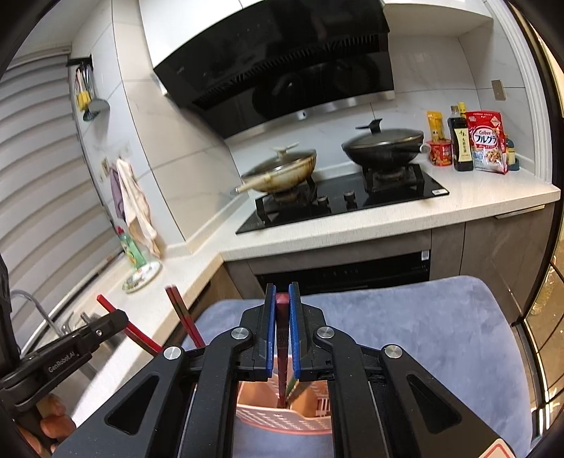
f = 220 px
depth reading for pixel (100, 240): 79.0 centimetres
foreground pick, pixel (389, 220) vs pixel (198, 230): pixel (389, 220)
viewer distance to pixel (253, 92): 81.4 centimetres
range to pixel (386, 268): 61.5 centimetres
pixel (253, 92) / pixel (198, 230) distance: 65.2 centimetres
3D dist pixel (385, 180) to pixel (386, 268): 34.0 centimetres
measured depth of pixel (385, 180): 74.3 centimetres
